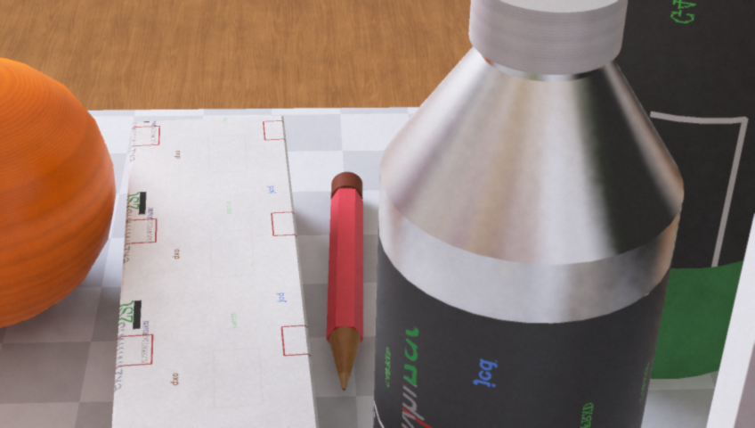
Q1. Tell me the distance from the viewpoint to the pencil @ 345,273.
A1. ~39.9 cm

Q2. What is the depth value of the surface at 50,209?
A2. ~35.5 cm

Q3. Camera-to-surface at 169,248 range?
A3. ~36.6 cm

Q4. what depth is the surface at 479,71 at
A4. ~25.8 cm

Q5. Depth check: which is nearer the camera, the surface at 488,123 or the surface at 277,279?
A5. the surface at 488,123

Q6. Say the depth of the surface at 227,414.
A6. ~31.3 cm

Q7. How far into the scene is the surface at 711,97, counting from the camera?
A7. ~32.5 cm

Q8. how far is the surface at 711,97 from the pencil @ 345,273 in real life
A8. ~12.7 cm

